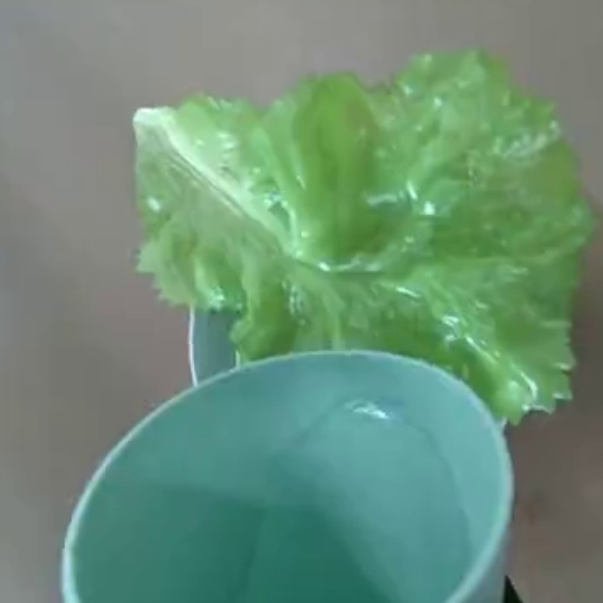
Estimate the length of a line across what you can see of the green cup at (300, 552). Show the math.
Physical span ≈ 6.9 cm
Edge pixels: (63, 552), (505, 552)
Span in pixels = 505 − 63 = 442 px
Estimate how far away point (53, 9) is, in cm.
34.4
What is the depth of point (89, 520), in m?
0.112
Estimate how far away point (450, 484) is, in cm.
13.6
